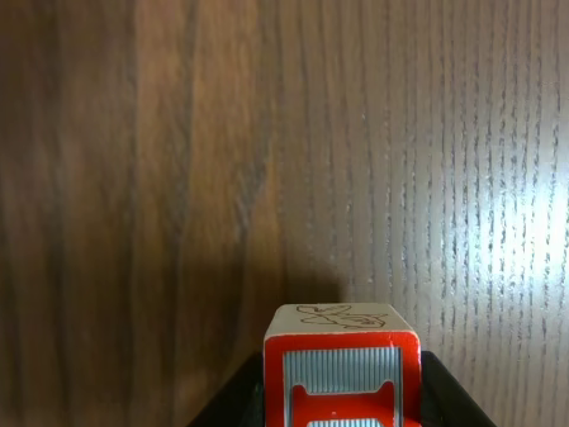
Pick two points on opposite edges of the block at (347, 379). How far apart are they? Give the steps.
Real span ≈ 2.9 cm
Edge pixels: (264, 379), (420, 379)
Span in the image = 420 - 264 = 156 px
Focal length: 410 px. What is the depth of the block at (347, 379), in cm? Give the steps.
Depth = focal length * real span / span in the image = 410 * 2.9 / 156 = 7.6 cm
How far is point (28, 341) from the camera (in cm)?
11.2
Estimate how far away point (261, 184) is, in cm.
11.3
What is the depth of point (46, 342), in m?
0.112
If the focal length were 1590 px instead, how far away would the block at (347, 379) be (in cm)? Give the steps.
Depth = focal length * real span / span in the image = 1590 * 2.9 / 156 = 29.6 cm
